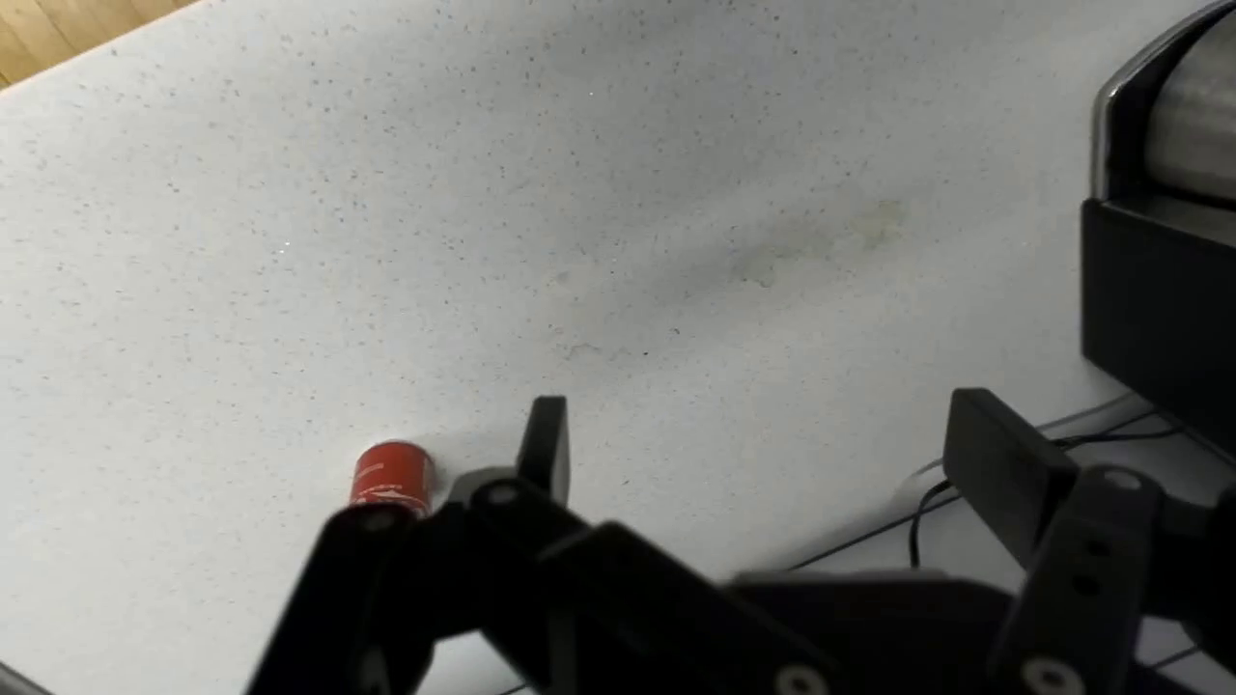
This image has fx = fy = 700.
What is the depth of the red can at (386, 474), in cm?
50.7
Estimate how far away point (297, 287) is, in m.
0.456
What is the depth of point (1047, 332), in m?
0.615
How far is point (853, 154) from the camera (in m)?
0.492
